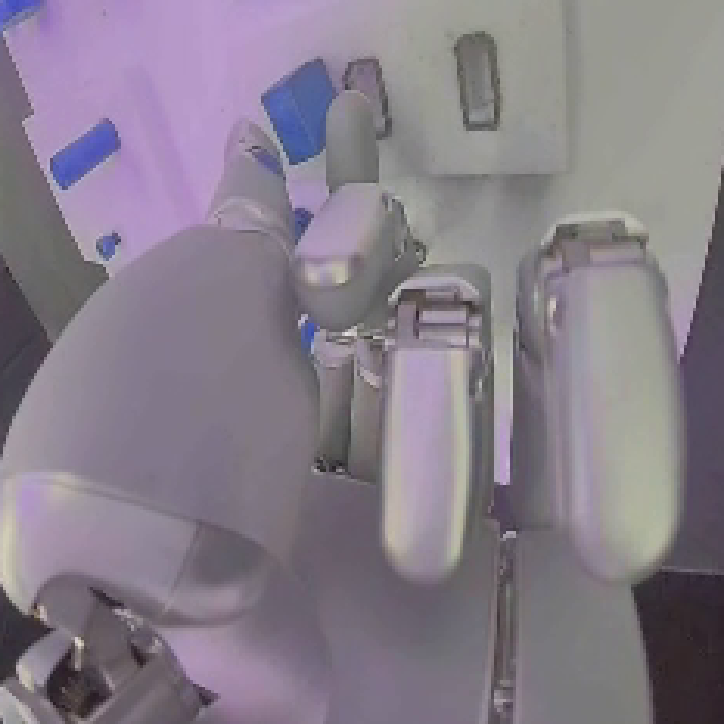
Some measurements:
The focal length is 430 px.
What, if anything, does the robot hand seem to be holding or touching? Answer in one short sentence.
Its thumb and a finger seem to be at a blue block.

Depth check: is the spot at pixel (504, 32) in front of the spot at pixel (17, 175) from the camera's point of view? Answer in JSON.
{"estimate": true}

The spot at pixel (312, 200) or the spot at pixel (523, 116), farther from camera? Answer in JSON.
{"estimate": "spot at pixel (312, 200)"}

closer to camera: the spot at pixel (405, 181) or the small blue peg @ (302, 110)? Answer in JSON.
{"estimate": "small blue peg @ (302, 110)"}

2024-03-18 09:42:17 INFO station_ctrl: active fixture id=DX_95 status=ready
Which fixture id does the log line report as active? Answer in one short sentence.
The active fixture id is DX_95.

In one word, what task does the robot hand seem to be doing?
Sorting

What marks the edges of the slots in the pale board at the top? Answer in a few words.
Dark, rough-looking outlines

